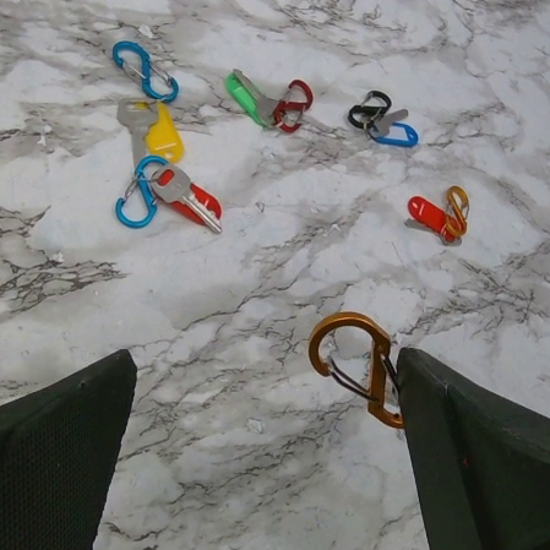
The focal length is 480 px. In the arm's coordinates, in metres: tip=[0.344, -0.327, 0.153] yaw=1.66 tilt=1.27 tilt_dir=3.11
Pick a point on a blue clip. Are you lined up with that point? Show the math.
Blue clip: at (125, 45)
Going straight down, the gripper lands at: (183, 416)
Gap right in the picture: about -0.060 m
Gap up in the picture: about 0.240 m
Picture right, in the arm's axes = (cos(yaw), sin(yaw)) = (cos(1.66), sin(1.66)) = (-0.089, 0.996)
Picture up, in the arm's axes = (-sin(yaw), cos(yaw)) = (-0.996, -0.089)
Move = gap right * picture right + gap up * picture up = -0.060 * (-0.089, 0.996) + 0.240 * (-0.996, -0.089) = (-0.234, -0.081) m
Goal = tip + move = (0.344, -0.327) + (-0.234, -0.081) = (0.110, -0.408) m
Length of the move = sqrt((-0.234)^2 + (-0.081)^2) = 0.248 m
Lined up (within 0.02 m)? 0.248 >= 0.02, so no
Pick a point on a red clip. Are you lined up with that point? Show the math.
Red clip: at (286, 107)
Going straight down, the gripper lands at: (183, 416)
Gap right in the picture: about 0.056 m
Gap up in the picture: about 0.225 m
Picture right, in the arm's axes = (cos(yaw), sin(yaw)) = (cos(1.66), sin(1.66)) = (-0.089, 0.996)
Picture up, in the arm's axes = (-sin(yaw), cos(yaw)) = (-0.996, -0.089)
Move = gap right * picture right + gap up * picture up = 0.056 * (-0.089, 0.996) + 0.225 * (-0.996, -0.089) = (-0.229, 0.036) m
Goal = tip + move = (0.344, -0.327) + (-0.229, 0.036) = (0.115, -0.291) m
Length of the move = sqrt((-0.229)^2 + 0.036^2) = 0.232 m
Lined up (within 0.02 m)? 0.232 >= 0.02, so no
